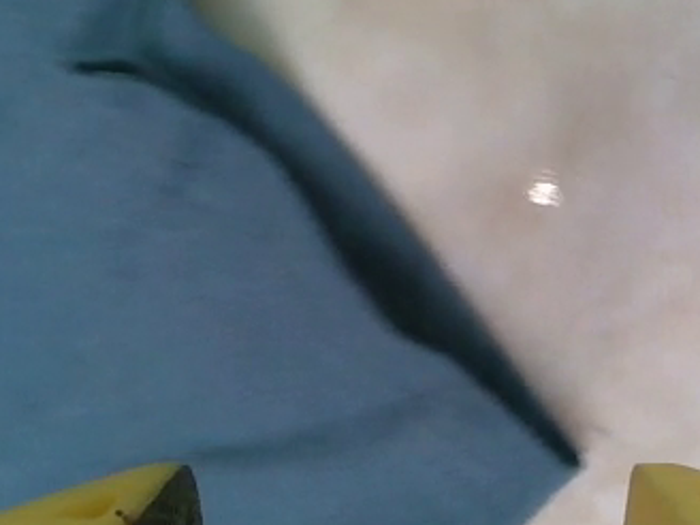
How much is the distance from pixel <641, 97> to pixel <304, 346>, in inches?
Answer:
~3.3 in
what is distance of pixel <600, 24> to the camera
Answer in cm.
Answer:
It's about 14.6 cm away.
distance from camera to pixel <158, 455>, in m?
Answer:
Depth: 0.192 m.
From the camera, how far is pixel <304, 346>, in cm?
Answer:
17.6 cm.
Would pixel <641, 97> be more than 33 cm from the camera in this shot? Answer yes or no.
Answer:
no
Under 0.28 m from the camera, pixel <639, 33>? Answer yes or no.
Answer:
yes
